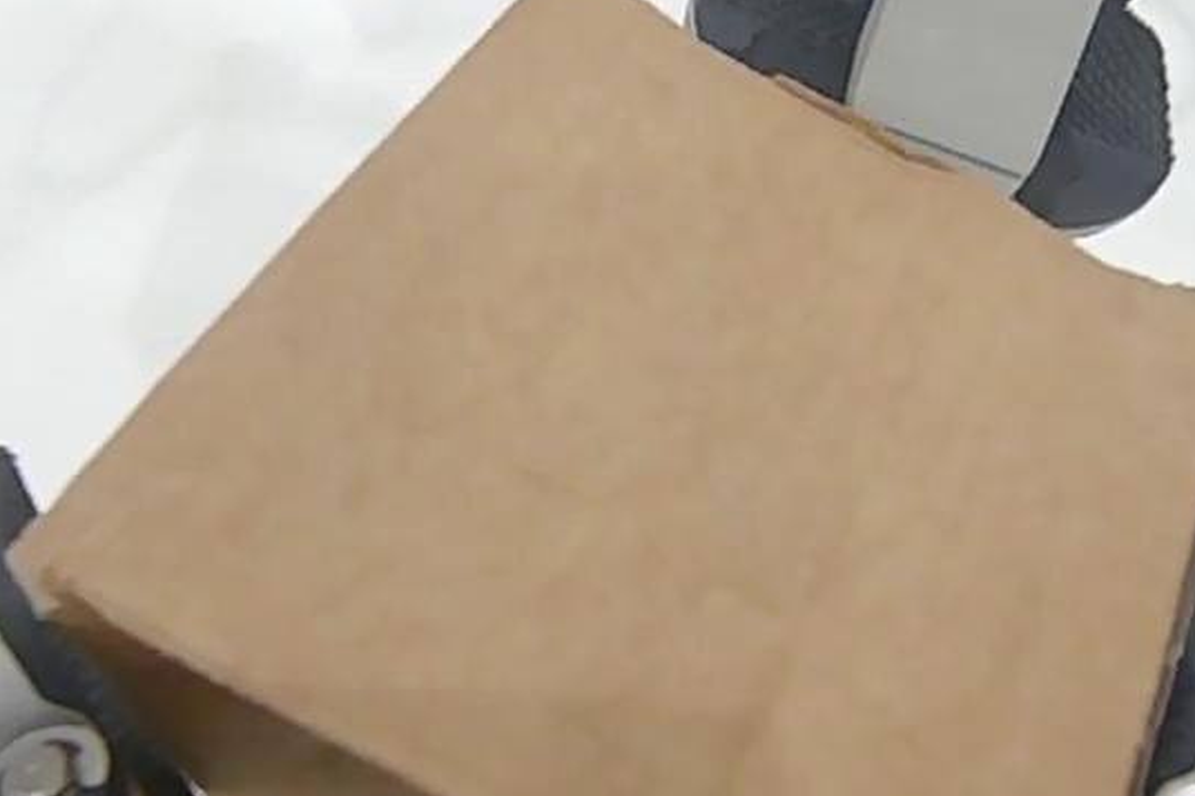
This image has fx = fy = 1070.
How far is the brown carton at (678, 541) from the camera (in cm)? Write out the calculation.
True size ≈ 8.3 cm
Edges: (230, 306), (1143, 785)
Size in pixels = √((1143 - 230)² + (785 - 306)²) = 1031 px
Depth = focal length × true size / size in pixels = 1070 × 8.3 / 1031 = 8.6 cm
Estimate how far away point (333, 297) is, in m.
0.089
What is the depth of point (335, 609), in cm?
7.5
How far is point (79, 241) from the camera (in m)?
0.176
